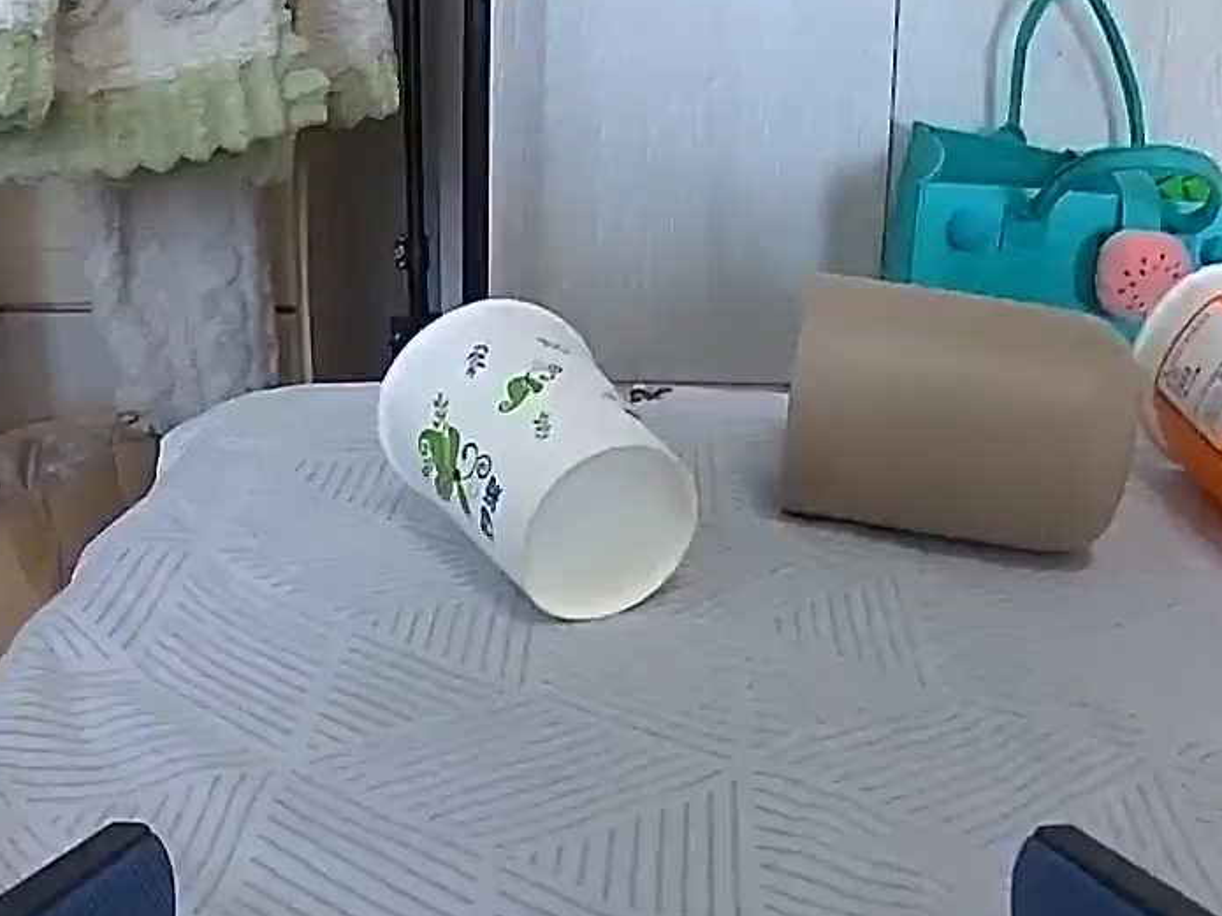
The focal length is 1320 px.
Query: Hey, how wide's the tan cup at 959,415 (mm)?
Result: Best guess: 73 mm.
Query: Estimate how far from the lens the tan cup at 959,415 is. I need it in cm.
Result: 36.4 cm or so.
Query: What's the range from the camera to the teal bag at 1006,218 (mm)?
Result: 868 mm.
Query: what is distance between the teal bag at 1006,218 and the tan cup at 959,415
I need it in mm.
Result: Around 570 mm, point to point.
